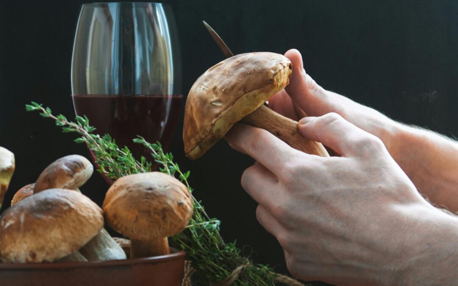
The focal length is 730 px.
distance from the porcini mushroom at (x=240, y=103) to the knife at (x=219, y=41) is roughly 8 cm
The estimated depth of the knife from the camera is 53 cm.
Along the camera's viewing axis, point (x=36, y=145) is 72 cm out.
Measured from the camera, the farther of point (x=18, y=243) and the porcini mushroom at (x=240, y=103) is the porcini mushroom at (x=240, y=103).
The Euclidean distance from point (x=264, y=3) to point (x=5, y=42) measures 25 cm.
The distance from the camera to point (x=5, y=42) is 70 cm.
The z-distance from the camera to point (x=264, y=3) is 72 cm.
